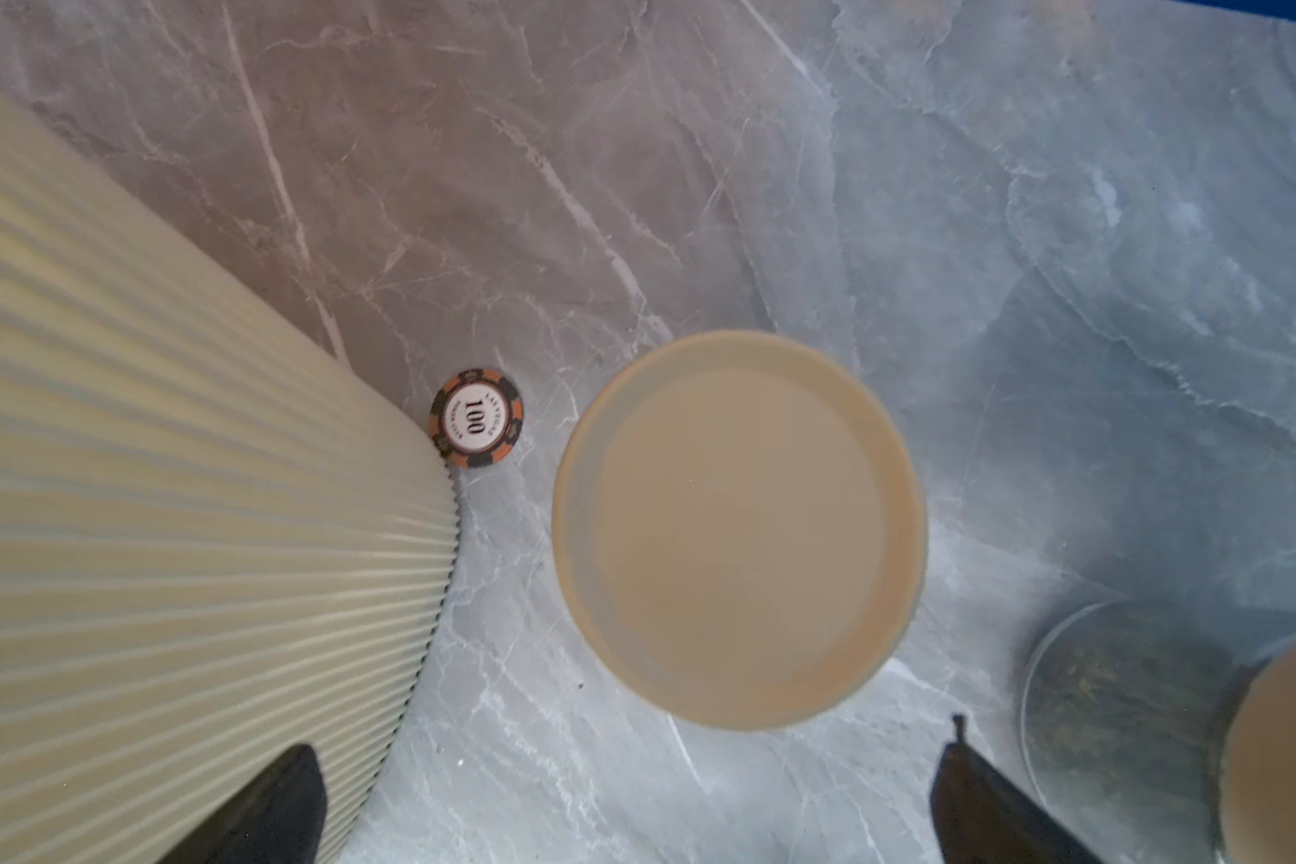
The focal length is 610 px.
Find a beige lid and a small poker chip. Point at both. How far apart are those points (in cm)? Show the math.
Beige lid: pixel (740, 503), depth ~ 13.5 cm
Small poker chip: pixel (478, 404), depth ~ 26.2 cm
Offset across the image ~ 9.2 cm
Depth offset = 26.2 - 13.5 = 12.7 cm
Total distance = sqrt(offset across the image**2 + depth offset**2) = sqrt(9.2**2 + 12.7**2) = 15.7 cm
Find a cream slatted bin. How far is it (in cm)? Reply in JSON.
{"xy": [113, 537], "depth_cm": 8.8}
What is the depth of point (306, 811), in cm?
9.0
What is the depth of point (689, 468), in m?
0.137
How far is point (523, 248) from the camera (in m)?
0.277
